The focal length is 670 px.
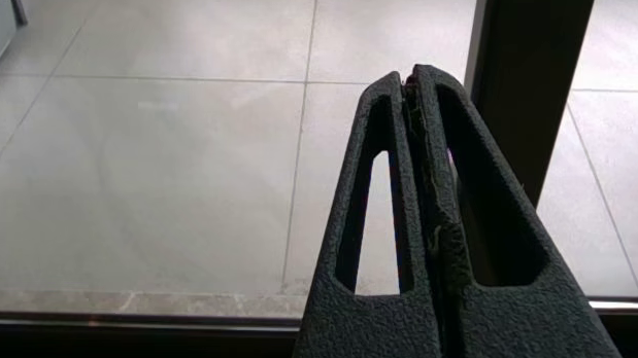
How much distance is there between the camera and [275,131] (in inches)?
51.84

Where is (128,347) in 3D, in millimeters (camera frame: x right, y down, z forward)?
(-263, 232, 964)

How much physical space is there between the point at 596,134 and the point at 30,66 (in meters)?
1.21

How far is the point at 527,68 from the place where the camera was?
61.3cm

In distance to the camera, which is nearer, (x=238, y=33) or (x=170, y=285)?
(x=170, y=285)

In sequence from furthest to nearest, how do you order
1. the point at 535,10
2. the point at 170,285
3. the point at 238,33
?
the point at 238,33 > the point at 170,285 > the point at 535,10

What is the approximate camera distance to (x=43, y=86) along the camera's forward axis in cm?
141.4

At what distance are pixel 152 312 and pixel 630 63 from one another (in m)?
1.16

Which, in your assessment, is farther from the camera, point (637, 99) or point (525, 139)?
point (637, 99)

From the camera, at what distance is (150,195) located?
1209mm

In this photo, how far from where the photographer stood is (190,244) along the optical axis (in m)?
1.15

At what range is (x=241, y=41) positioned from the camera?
1503 millimetres

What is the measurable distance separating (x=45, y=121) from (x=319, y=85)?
0.55m

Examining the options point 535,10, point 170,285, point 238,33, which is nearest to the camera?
point 535,10

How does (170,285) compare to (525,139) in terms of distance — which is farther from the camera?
(170,285)

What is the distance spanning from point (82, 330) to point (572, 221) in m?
0.82

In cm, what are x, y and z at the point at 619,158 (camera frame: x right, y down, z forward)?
(59.5, -3.9, 127.5)

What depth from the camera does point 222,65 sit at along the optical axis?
144.8cm

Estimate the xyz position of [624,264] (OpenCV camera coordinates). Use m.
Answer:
(0.519, 0.145, 1.111)

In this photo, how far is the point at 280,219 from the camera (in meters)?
1.18

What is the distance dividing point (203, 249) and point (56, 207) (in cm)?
28.5

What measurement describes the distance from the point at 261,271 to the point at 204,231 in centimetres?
12.7

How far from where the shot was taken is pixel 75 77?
1.43 m
